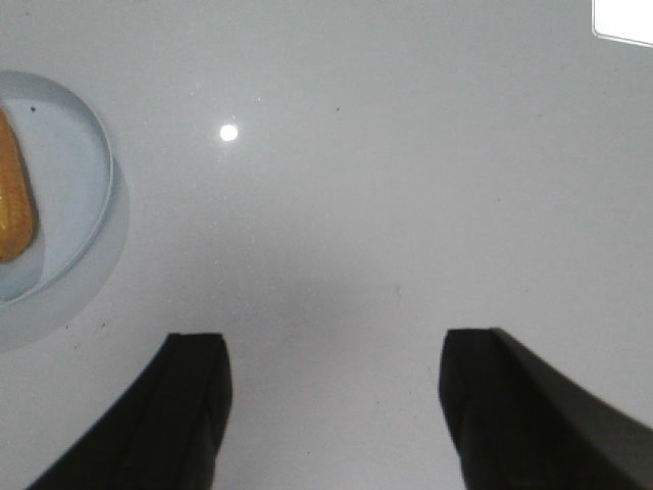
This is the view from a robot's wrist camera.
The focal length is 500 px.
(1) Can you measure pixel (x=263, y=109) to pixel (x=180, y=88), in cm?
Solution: The vector from pixel (x=263, y=109) to pixel (x=180, y=88) has a length of 6.9cm.
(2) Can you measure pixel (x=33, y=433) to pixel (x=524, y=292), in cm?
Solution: The vector from pixel (x=33, y=433) to pixel (x=524, y=292) has a length of 33.2cm.
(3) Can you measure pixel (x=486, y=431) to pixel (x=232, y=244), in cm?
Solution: The vector from pixel (x=486, y=431) to pixel (x=232, y=244) has a length of 28.8cm.
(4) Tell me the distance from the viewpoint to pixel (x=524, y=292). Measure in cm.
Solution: From the lens, pixel (x=524, y=292) is about 35.4cm away.
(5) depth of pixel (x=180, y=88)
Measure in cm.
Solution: The distance from the camera to pixel (x=180, y=88) is 40.0cm.
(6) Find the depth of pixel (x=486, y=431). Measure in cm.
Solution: In this image, the depth of pixel (x=486, y=431) is roughly 8.6cm.
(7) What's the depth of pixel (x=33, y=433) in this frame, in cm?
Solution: Judging by eye, pixel (x=33, y=433) is 31.1cm from the camera.
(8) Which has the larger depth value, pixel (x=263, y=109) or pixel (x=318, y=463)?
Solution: From the camera's viewpoint, the farther of pixel (x=263, y=109) and pixel (x=318, y=463) is pixel (x=263, y=109).
